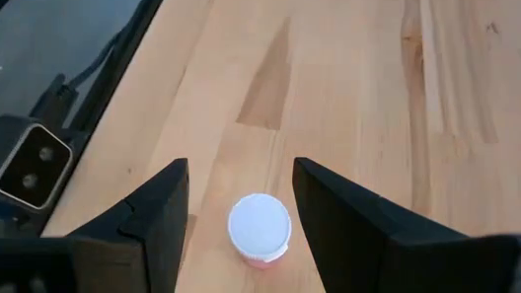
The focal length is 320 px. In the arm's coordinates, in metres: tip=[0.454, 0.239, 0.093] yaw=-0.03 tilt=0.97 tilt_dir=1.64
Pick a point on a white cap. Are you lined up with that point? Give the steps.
White cap: pixel (259, 227)
Going straight down, the gripper lands at: (251, 203)
Error right in the picture ≈ 0.002 m
Error up in the picture ≈ -0.010 m
Picture right, in the arm's axes = (cos(yaw), sin(yaw)) = (cos(-0.03), sin(-0.03)) = (1.000, -0.030)
Picture up, in the arm's axes = (-sin(yaw), cos(yaw)) = (0.030, 1.000)
Move = error right × picture right + error up × picture up = 0.002 × (1.000, -0.030) + (-0.010) × (0.030, 1.000) = (0.002, -0.010) m
New position = tip + move = (0.454, 0.239) + (0.002, -0.010) = (0.456, 0.229) m
Length of the move = √(0.002² + (-0.010)²) = 0.010 m
Lined up (within 0.02 m)? 0.010 < 0.02, so yes
